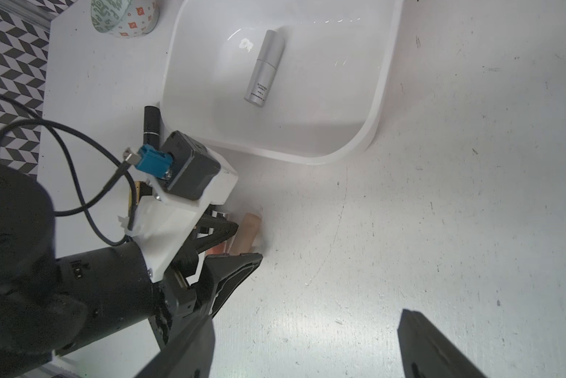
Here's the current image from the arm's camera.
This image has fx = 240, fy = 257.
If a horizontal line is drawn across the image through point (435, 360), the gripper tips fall above it.
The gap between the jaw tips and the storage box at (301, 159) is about 4.7 in.
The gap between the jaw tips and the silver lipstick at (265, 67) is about 9.9 in.
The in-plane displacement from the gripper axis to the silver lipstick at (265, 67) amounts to 1.3 in to the left and 2.9 in up.
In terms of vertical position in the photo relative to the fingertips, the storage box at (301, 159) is further up.
